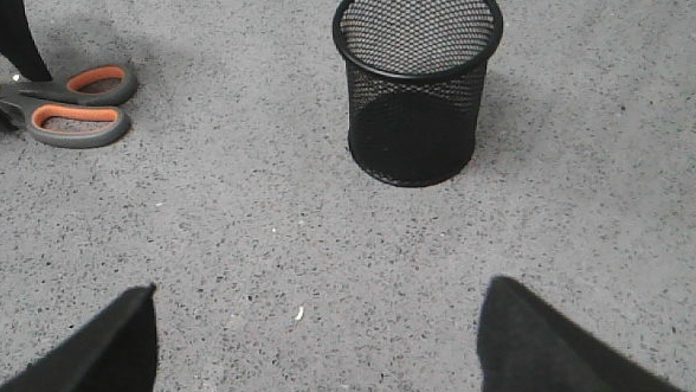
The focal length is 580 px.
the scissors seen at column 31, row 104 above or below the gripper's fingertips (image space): above
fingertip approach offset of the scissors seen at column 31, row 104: 0.312 meters
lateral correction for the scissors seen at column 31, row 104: left
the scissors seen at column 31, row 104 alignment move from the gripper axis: left 0.204 meters and down 0.035 meters
